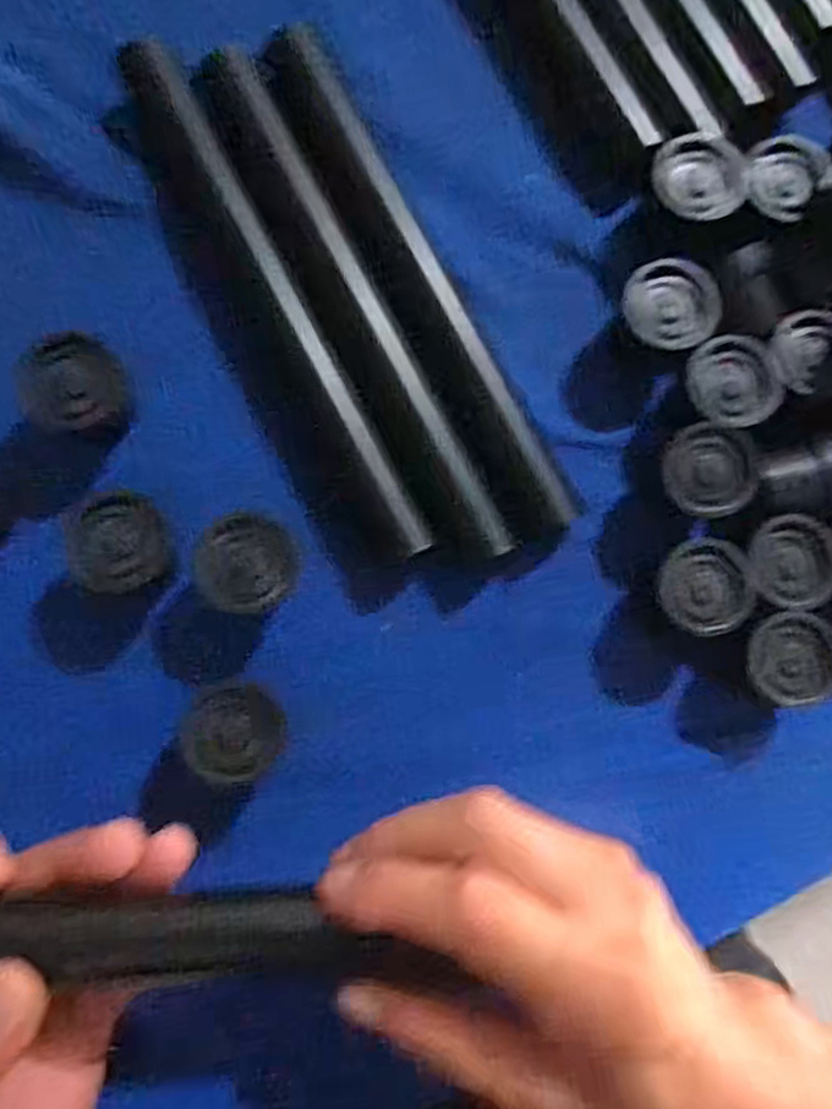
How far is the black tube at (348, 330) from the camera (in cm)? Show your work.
Opposite edges: (213, 54), (489, 555)
True size ~ 21.9 cm
Apparent size = sqrt((489 - 213)**2 + (555 - 54)**2) = 572 px
Focal length ~ 800 px
Depth = focal length * true size / apparent size = 800 * 21.9 / 572 = 30.6 cm
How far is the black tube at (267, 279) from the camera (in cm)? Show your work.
Opposite edges: (125, 45), (401, 558)
True size ~ 22.0 cm
Apparent size = sqrt((401 - 125)**2 + (558 - 45)**2) = 583 px
Depth = focal length * true size / apparent size = 800 * 22.0 / 583 = 30.2 cm
